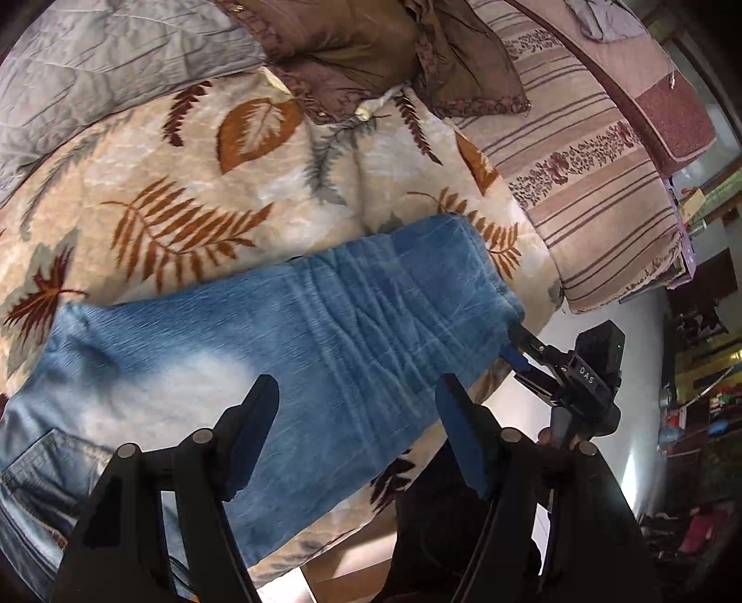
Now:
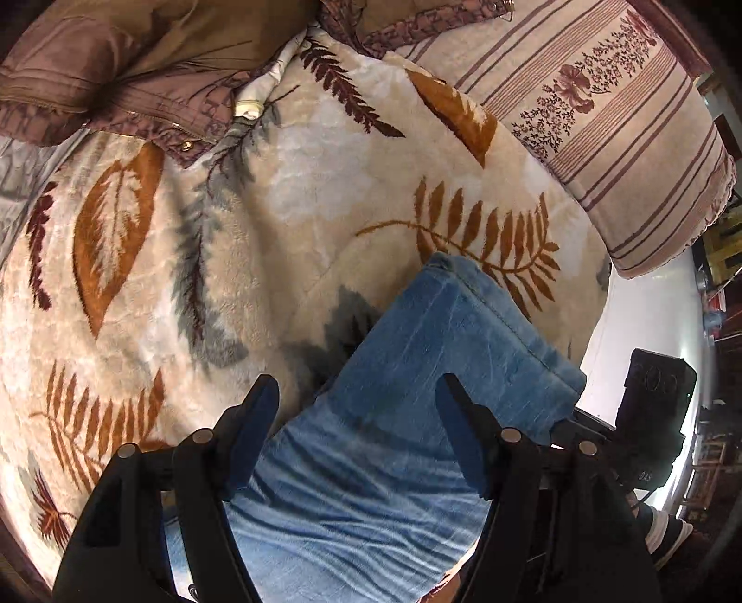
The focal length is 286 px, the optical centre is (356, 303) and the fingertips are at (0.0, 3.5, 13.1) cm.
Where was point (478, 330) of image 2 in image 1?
[464, 250]
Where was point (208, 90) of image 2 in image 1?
[348, 90]
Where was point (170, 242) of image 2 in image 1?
[306, 150]
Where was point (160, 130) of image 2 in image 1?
[309, 96]
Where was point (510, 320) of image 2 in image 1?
[482, 254]
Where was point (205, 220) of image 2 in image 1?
[331, 150]
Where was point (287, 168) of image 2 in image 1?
[377, 151]
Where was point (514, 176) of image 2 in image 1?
[500, 206]
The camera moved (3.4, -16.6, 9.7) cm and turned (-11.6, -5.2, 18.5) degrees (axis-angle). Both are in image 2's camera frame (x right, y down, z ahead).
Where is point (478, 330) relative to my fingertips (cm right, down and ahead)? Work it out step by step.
In image 1: (464, 250)
Lens distortion: too large to triangulate
Depth ≈ 15.2 cm
Right of the camera ≈ 7.0 cm
Down from the camera ≈ 1.6 cm
From the fingertips = (right, down, depth) − fingertips = (7.0, 1.6, 15.2) − (0.0, 3.5, 13.1) = (7.0, -1.9, 2.1) cm
Is that point where the fingertips would close? no
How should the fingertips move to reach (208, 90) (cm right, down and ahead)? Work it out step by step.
In image 1: (348, 90)
Lens distortion: too large to triangulate
Depth ≈ 16.5 cm
Right of the camera ≈ -12.4 cm
Down from the camera ≈ -17.8 cm
From the fingertips = (right, down, depth) − fingertips = (-12.4, -17.8, 16.5) − (0.0, 3.5, 13.1) = (-12.4, -21.3, 3.4) cm
Is that point where the fingertips would close? no
